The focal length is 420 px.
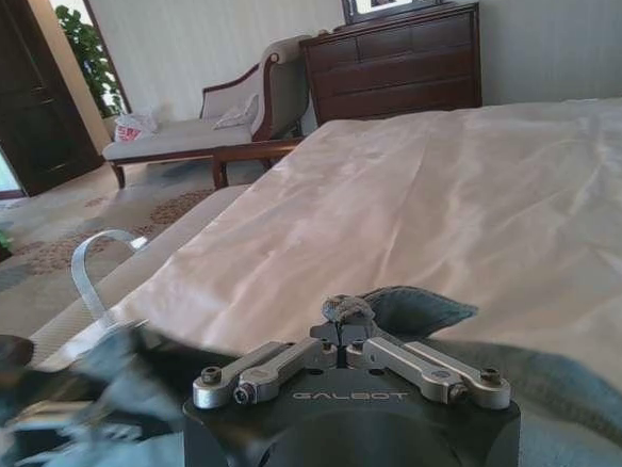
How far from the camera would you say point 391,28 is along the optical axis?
265.1 centimetres

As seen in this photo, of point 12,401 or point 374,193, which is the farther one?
point 374,193

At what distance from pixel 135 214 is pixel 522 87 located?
2.944 meters

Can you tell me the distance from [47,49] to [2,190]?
1501mm

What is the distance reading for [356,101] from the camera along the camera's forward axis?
2.956 meters

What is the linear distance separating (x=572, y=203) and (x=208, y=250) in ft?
2.173

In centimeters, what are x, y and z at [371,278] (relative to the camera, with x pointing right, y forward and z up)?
(8.8, 61.3, -6.6)

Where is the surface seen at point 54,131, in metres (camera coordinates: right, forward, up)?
(-2.658, 4.338, 1.058)

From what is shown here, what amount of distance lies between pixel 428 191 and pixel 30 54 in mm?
4763

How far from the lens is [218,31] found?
11.678 ft

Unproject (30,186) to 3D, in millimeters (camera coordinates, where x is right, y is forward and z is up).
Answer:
(-2779, 4137, 470)

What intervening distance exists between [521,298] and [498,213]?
0.224m

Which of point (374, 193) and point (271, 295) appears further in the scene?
point (374, 193)

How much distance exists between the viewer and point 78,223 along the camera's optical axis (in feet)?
10.390

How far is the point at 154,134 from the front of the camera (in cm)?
357.7

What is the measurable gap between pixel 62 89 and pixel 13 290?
289.8 centimetres

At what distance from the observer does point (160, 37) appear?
3773mm

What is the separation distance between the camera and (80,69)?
4.610 meters

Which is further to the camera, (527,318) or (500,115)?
(500,115)

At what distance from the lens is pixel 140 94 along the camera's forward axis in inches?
163.15

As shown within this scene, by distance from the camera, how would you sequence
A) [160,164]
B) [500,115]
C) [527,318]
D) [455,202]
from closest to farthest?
1. [527,318]
2. [455,202]
3. [500,115]
4. [160,164]

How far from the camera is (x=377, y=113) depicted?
2940mm

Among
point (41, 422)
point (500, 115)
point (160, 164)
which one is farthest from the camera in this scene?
point (160, 164)
